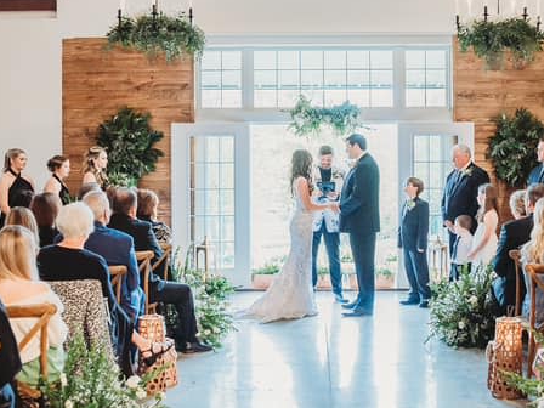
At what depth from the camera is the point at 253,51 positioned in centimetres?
1141

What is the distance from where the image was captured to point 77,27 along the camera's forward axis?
11300mm

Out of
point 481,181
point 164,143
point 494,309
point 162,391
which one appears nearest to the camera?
point 162,391

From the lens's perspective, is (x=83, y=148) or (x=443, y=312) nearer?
(x=443, y=312)

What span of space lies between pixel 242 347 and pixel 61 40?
224 inches

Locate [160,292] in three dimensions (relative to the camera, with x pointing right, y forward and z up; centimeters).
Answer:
(-86, 699, -68)

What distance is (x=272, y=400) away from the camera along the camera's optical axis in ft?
18.6

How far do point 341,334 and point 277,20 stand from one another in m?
4.81

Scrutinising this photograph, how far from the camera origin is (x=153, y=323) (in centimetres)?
601

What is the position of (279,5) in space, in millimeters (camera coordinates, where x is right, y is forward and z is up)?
(99, 11124, 2491)

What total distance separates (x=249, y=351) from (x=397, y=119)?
493 cm

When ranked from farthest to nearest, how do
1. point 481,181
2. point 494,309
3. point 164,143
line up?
point 164,143, point 481,181, point 494,309

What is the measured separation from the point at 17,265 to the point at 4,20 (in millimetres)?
8105

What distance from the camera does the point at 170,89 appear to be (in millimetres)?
11251

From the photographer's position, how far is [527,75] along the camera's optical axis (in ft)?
36.0

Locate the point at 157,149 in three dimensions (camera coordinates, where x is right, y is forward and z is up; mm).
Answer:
(-1422, 11131, 674)

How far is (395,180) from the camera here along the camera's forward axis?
12.8 m

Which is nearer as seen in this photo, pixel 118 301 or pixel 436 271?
pixel 118 301

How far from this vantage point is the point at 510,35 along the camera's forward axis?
9132mm

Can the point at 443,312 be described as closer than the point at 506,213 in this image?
Yes

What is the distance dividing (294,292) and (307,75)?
3.64 m

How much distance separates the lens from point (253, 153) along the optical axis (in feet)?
39.1

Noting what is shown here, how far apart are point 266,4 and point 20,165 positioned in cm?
429
